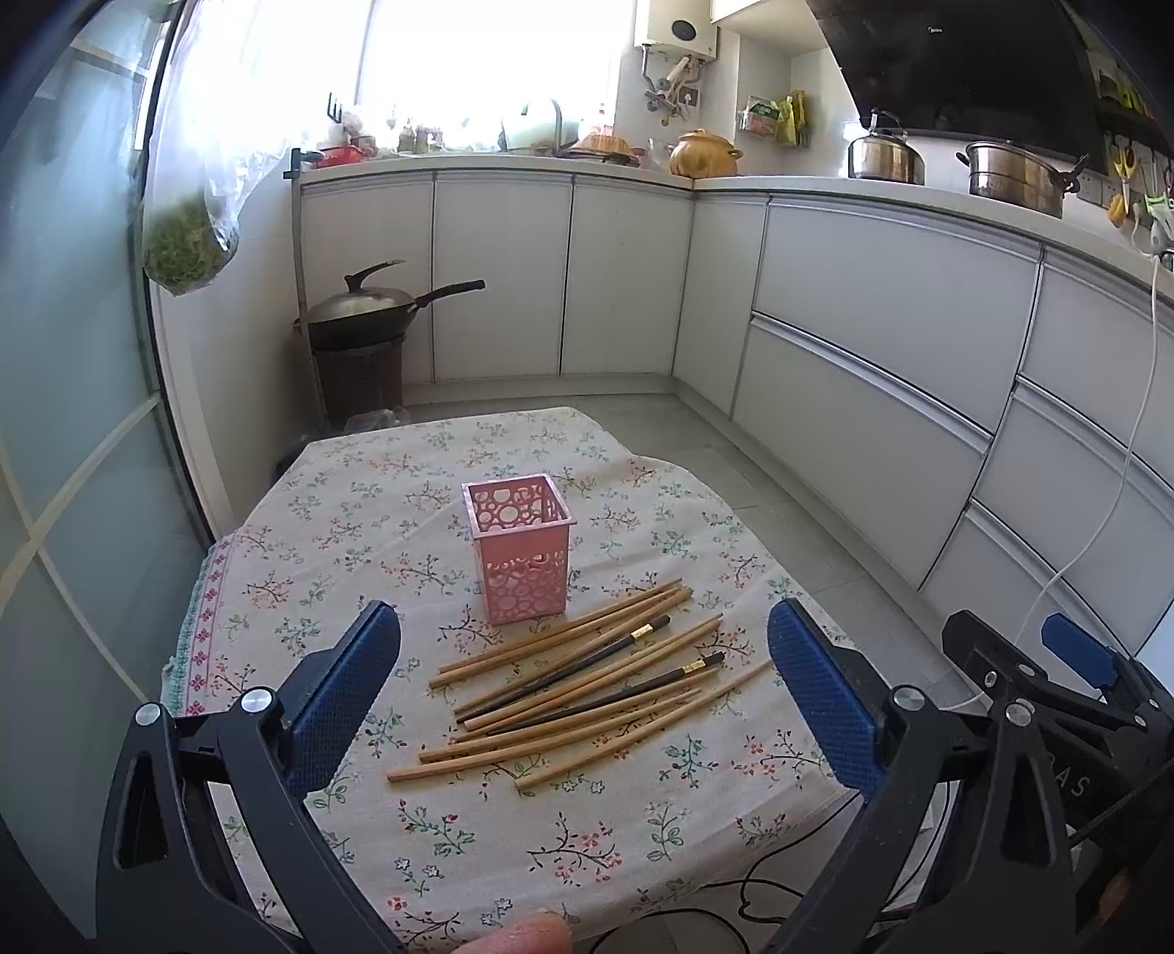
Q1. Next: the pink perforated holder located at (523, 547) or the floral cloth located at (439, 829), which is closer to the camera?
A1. The floral cloth.

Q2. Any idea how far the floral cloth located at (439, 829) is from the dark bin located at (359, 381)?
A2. 102.2 cm.

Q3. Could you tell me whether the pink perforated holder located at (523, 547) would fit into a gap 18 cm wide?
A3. Yep.

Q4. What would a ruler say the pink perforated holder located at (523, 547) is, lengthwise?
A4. 12.3 cm.

